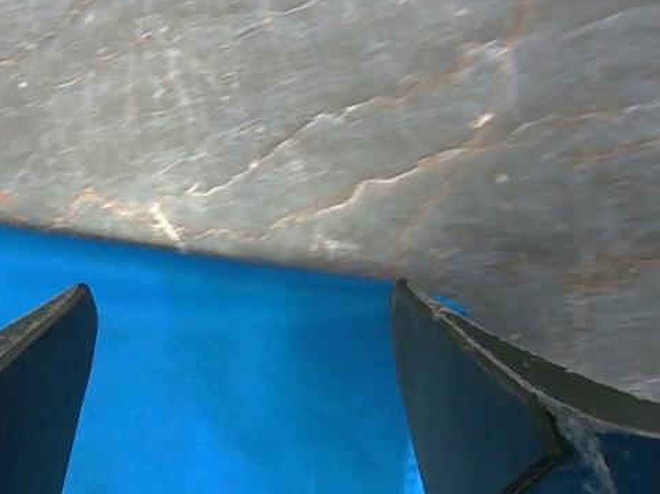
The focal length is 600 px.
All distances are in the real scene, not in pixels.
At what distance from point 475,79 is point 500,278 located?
0.05 metres

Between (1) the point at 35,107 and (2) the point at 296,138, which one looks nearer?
(2) the point at 296,138

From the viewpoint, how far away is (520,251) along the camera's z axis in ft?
0.48

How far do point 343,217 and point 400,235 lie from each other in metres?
0.02

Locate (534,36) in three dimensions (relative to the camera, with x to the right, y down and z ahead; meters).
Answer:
(0.046, -0.048, 0.142)

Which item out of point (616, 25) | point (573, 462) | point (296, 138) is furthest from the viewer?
point (296, 138)

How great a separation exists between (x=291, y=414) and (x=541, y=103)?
0.10 m

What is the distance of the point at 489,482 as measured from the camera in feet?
0.31

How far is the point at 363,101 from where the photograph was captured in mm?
159

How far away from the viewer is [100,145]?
0.19m

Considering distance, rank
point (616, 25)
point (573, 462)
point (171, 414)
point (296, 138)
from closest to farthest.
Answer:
point (573, 462)
point (616, 25)
point (296, 138)
point (171, 414)

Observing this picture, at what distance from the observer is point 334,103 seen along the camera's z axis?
0.530ft

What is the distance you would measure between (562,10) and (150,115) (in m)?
0.12

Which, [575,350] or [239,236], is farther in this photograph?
[239,236]

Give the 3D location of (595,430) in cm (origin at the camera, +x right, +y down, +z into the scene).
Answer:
(2.8, 1.9, 6.8)

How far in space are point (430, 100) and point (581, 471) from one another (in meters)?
0.10

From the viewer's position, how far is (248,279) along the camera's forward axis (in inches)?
6.86

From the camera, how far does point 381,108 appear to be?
157 millimetres

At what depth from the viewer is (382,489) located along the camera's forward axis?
16.3 centimetres

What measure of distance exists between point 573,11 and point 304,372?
11.0cm

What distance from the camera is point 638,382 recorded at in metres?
0.14

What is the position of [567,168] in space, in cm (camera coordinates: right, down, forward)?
(5.2, -1.8, 14.2)

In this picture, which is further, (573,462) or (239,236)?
(239,236)
